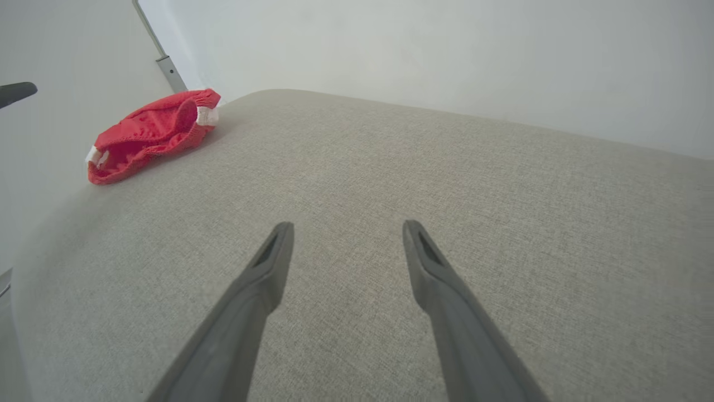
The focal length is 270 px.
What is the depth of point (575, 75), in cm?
36.4
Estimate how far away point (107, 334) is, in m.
0.20
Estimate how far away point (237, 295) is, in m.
0.07
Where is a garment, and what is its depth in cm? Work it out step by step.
Position in the image: (150, 132)
Edge pixels: (87, 163), (217, 106)
Size in pixels = sqrt((217 - 87)^2 + (163 - 106)^2) = 142 px
True size: about 19.1 cm
Distance = focal length * true size / size in pixels = 270 * 19.1 / 142 = 36.3 cm
